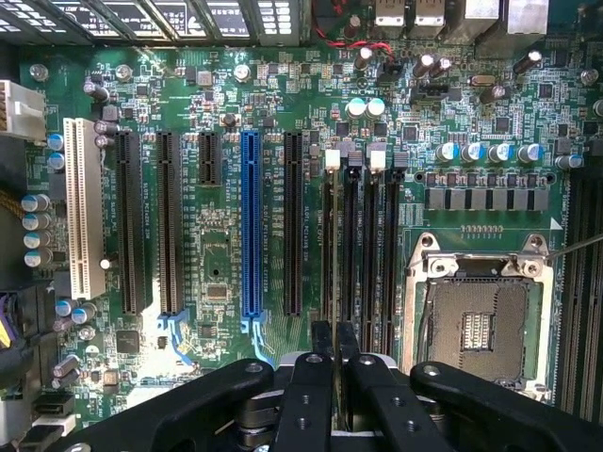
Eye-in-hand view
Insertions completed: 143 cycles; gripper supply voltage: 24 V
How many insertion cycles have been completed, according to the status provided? A total of 143 insertion cycles have been completed.
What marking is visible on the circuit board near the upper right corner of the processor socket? A small white triangle is printed on the board there.
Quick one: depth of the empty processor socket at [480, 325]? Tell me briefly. Estimated at 189mm.
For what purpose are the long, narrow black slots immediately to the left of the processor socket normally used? Holding memory modules
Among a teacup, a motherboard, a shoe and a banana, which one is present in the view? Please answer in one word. Motherboard
